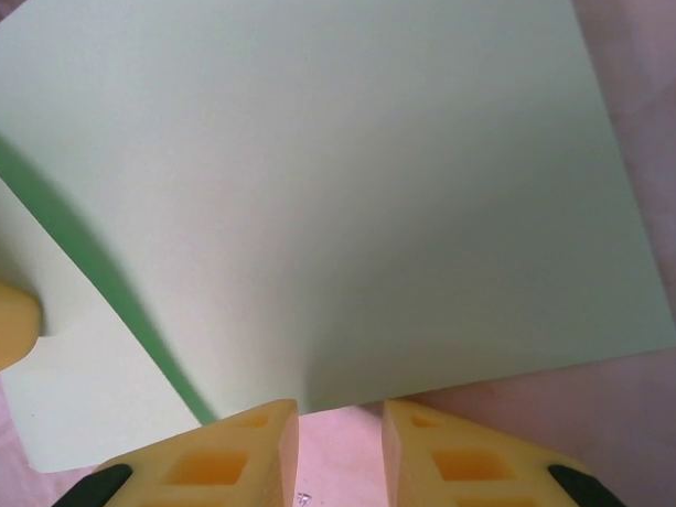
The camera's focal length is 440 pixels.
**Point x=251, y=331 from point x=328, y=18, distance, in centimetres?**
around 7.3cm

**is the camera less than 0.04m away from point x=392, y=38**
no

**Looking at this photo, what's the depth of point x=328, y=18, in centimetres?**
around 8.0cm

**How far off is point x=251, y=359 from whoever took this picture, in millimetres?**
around 112mm

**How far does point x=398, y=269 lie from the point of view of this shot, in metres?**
around 0.085m

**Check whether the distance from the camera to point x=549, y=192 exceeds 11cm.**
no

